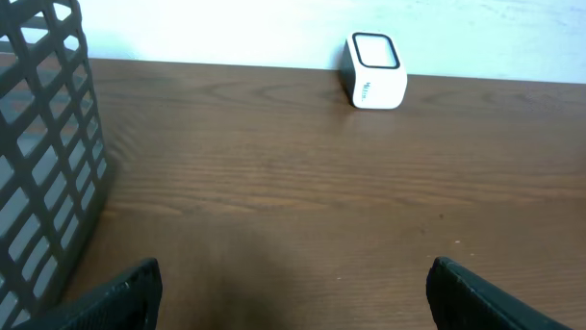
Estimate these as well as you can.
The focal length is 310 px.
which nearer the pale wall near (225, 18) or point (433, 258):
point (433, 258)
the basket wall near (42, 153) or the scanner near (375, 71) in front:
basket wall
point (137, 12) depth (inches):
20.1
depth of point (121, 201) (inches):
12.7
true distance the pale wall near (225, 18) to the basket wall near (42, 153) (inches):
16.5
